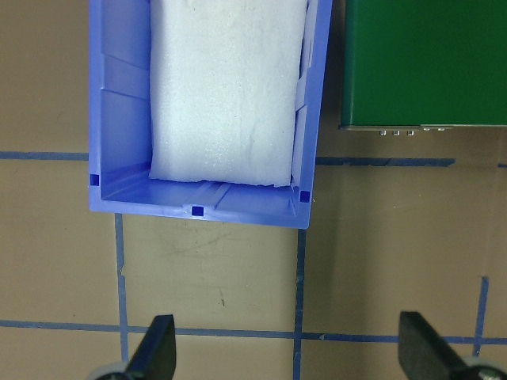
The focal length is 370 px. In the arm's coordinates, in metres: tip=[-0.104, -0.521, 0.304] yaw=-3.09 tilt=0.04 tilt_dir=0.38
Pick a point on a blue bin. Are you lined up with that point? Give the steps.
Blue bin: pixel (122, 188)
Going straight down, the gripper lands at: (275, 205)
Offset right in the picture ≈ -0.154 m
Offset up in the picture ≈ 0.038 m
Picture right, in the arm's axes = (cos(yaw), sin(yaw)) = (cos(-3.09), sin(-3.09)) = (-0.999, -0.052)
Picture up, in the arm's axes = (-sin(yaw), cos(yaw)) = (0.052, -0.999)
Move = offset right × picture right + offset up × picture up = -0.154 × (-0.999, -0.052) + 0.038 × (0.052, -0.999) = (0.156, -0.030) m
Target = tip + move = (-0.104, -0.521) + (0.156, -0.030) = (0.052, -0.551) m
Length of the move = √(0.156² + (-0.030)²) = 0.159 m
Lined up (within 0.02 m)? 0.159 ≥ 0.02, so no
